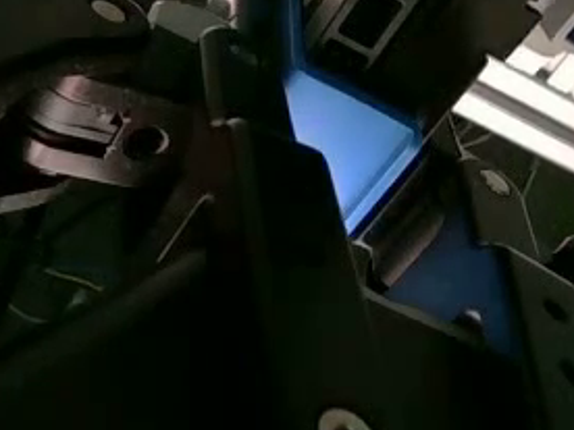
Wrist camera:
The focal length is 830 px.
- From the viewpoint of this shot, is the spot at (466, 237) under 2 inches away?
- no
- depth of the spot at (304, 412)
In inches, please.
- 2.7 inches or so.
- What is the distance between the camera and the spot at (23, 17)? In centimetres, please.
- Its depth is about 9.7 centimetres.
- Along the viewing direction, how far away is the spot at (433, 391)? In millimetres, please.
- I'd estimate 89 millimetres.
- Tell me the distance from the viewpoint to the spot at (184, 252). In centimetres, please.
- 9.0 centimetres or so.
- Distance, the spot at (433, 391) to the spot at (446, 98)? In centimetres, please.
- The distance is about 6.2 centimetres.
